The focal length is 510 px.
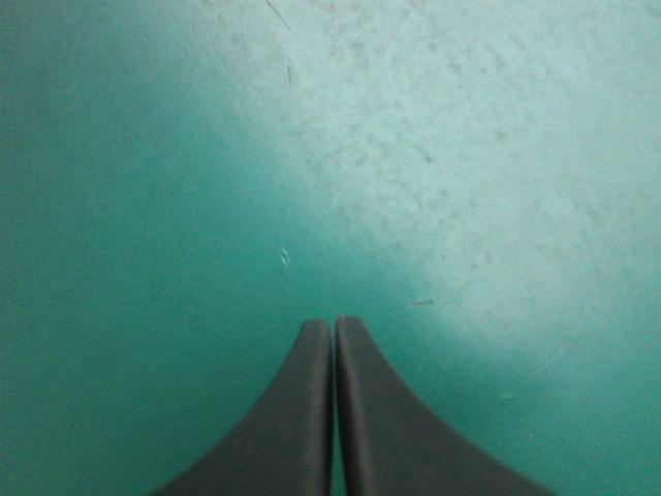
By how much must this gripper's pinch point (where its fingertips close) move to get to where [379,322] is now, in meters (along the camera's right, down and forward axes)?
(0.017, 0.004, 0.059)

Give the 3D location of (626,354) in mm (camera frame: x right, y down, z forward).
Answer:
(98, 43, 169)

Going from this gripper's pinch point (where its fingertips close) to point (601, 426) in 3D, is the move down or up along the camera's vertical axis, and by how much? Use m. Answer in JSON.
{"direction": "down", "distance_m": 0.035}

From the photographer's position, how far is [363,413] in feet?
0.256

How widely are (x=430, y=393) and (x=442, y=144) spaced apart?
0.285 ft

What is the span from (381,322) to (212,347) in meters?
0.062

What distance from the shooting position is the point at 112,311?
0.627 ft

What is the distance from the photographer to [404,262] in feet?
0.590

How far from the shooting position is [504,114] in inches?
7.11

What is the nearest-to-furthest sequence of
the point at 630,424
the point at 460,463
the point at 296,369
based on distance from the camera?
the point at 460,463, the point at 296,369, the point at 630,424

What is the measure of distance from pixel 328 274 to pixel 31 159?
12.4 cm

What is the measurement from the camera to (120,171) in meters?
0.196

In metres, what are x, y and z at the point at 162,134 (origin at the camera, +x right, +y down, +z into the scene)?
(-0.062, -0.033, 0.195)

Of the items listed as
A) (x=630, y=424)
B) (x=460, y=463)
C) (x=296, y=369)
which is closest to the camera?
(x=460, y=463)

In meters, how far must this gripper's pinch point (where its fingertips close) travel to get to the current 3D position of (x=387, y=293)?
0.063

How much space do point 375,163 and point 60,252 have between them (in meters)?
0.124

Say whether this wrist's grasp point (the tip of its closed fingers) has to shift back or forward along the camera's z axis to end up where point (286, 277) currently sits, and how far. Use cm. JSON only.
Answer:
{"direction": "forward", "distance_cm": 6.4}

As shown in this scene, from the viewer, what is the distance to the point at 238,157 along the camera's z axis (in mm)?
190

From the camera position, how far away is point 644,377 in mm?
167

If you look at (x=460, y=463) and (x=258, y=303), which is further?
(x=258, y=303)

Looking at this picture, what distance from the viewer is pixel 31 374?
193mm

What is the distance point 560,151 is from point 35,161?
19.4 centimetres

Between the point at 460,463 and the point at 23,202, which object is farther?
the point at 23,202

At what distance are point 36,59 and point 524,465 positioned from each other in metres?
0.232

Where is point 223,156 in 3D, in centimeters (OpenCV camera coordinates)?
(-3.8, -2.5, 19.1)

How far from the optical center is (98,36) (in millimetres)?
201
